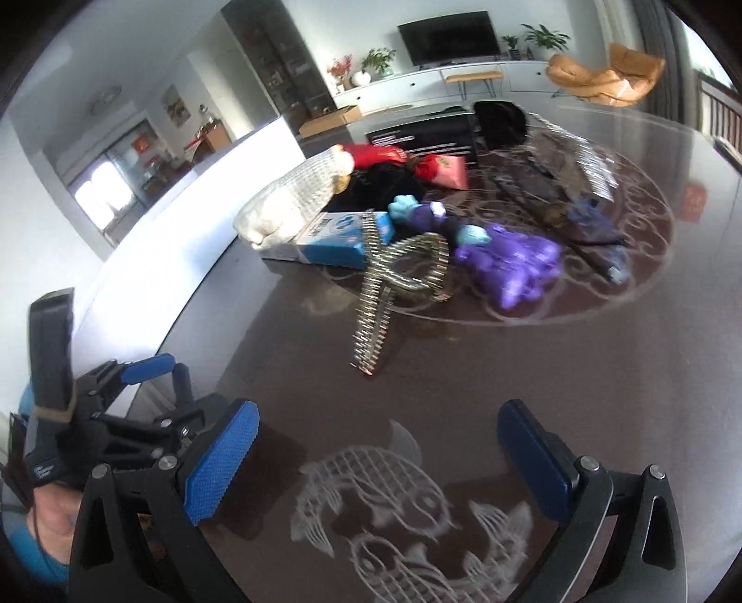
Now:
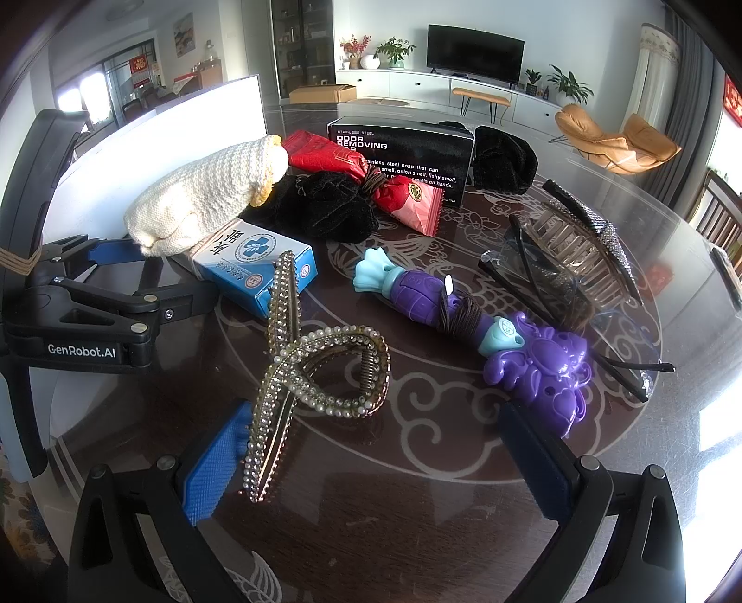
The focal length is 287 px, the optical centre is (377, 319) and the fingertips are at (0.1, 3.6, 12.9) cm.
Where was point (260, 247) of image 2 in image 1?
[348, 222]
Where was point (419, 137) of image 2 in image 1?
[433, 124]
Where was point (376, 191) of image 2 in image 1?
[416, 169]
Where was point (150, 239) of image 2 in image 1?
[260, 236]
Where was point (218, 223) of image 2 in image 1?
[313, 212]
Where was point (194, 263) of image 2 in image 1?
[299, 247]
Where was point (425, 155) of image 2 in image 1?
[441, 135]
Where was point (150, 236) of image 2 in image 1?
[259, 234]
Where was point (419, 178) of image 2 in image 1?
[443, 153]
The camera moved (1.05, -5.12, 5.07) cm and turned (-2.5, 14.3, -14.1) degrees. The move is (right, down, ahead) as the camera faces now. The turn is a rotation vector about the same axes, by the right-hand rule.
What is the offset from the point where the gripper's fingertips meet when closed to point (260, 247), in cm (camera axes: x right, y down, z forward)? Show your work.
Same point in image 1: (348, 222)
Lens distortion: small
Corrected for the turn = (348, 222) rotated by (2.5, -14.3, 14.1) degrees = (300, 189)
Disparity in y = 189 - 247 = -58 px
Pixels from centre = 189 - 319 = -130 px
Depth = (focal length * move down - pixels from centre * move ahead) / disparity = (287 * (-5.12) - (-130) * 5.07) / (-58) = (-1469.44 - (-659.1)) / (-58) = -810.34 / (-58) = 14.0 cm
Right of the camera ≈ -6.2 cm
Down from the camera ≈ -3.8 cm
Offset = (right, down, depth) - fingertips = (-6.2, -3.8, 14.0) - (0.1, 3.6, 12.9) = (-6.3, -7.4, 1.1) cm
If I closed now, would that point be between the fingertips? no
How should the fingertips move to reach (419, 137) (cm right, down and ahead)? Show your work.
Same point in image 1: (433, 124)
Lens distortion: too large to triangulate
Depth by eye ≈ 15.8 cm
Right of the camera ≈ 2.7 cm
Down from the camera ≈ -11.9 cm
Offset = (right, down, depth) - fingertips = (2.7, -11.9, 15.8) - (0.1, 3.6, 12.9) = (2.6, -15.5, 2.9) cm
If I closed now, would that point be between the fingertips? no
